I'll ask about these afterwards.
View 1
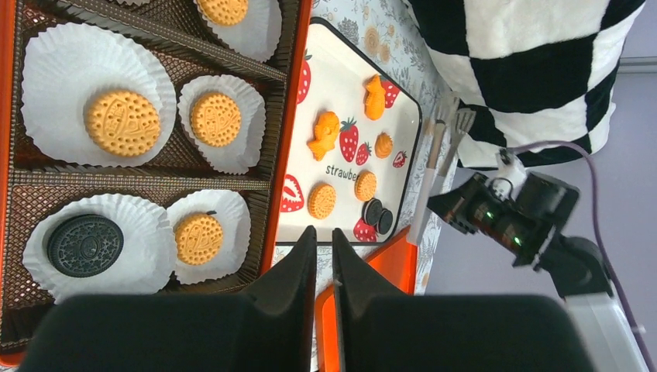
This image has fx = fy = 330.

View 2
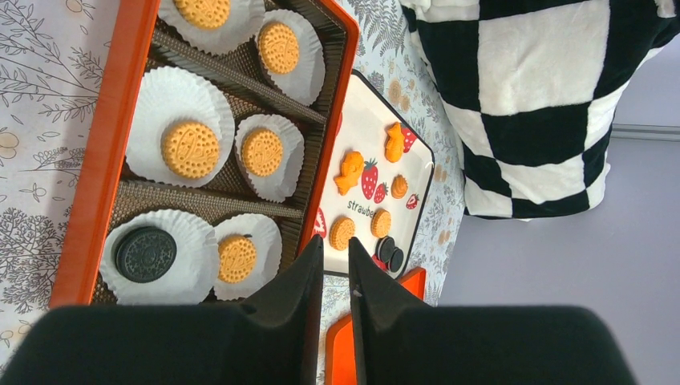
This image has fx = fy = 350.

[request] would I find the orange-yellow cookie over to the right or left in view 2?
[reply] Left
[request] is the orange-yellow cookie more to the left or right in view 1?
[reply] Left
